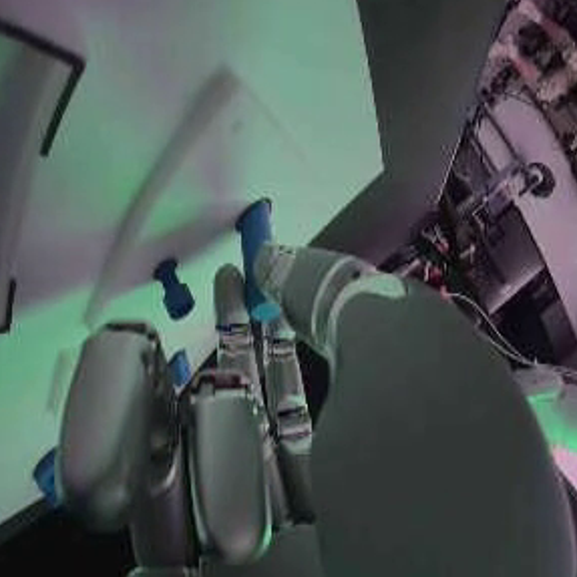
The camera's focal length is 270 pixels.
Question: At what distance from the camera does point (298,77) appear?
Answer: Approx. 10.0 centimetres

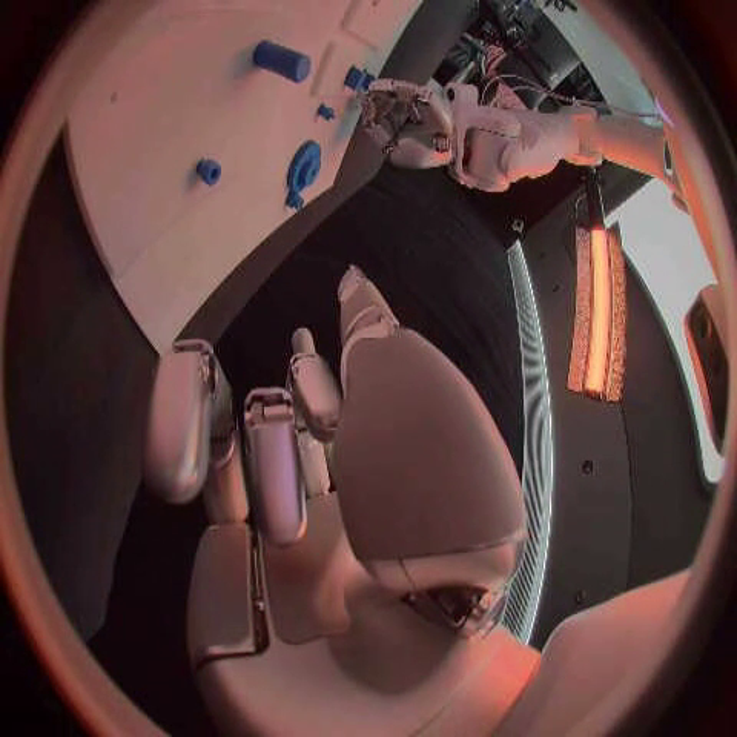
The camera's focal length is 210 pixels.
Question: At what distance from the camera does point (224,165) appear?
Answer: Approx. 11.5 centimetres

